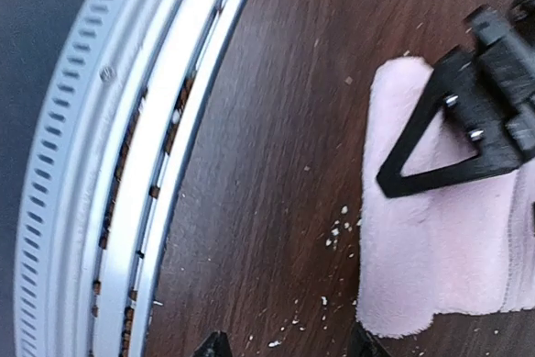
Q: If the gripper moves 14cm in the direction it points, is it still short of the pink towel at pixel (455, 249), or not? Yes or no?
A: No.
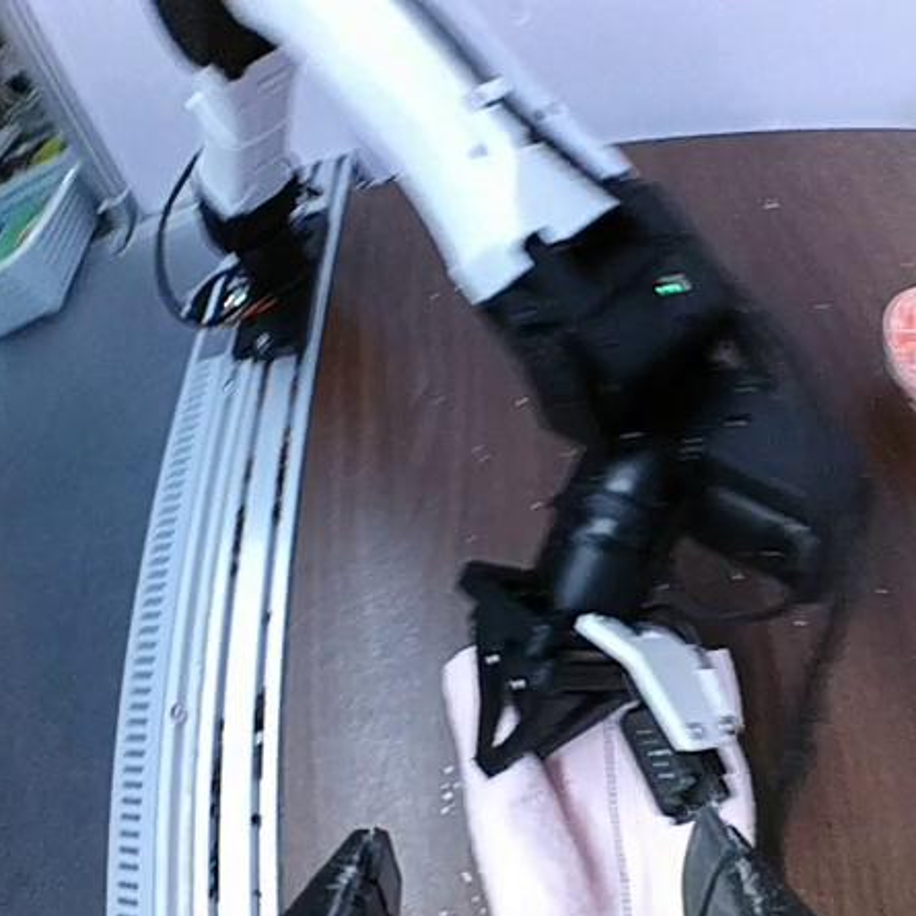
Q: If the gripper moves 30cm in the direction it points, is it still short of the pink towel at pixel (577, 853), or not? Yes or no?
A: No.
